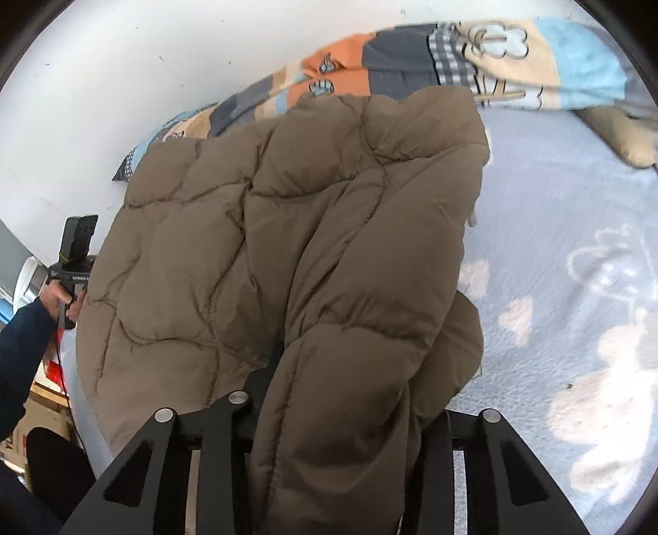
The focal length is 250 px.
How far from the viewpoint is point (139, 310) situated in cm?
12.1

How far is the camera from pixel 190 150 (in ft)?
0.58

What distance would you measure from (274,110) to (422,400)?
55.2 cm

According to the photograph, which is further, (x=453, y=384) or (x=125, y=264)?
(x=125, y=264)

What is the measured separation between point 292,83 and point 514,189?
46.4 cm

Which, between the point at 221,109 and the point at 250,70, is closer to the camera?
the point at 221,109

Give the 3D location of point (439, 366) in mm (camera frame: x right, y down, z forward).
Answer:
(35, 25, 68)

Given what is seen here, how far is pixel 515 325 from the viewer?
12.3cm

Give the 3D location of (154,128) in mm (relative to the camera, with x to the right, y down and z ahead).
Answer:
(-817, -742, 836)

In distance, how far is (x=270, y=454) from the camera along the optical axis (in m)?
0.06

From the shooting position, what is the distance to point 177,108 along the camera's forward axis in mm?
899

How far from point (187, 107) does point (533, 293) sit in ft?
4.97

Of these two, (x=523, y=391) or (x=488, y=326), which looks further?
(x=488, y=326)

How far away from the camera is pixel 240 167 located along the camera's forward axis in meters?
0.14

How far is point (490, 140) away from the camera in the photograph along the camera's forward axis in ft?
0.76

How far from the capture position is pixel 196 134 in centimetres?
57.7

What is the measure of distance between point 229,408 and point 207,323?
0.06 metres

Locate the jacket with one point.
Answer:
(288, 230)
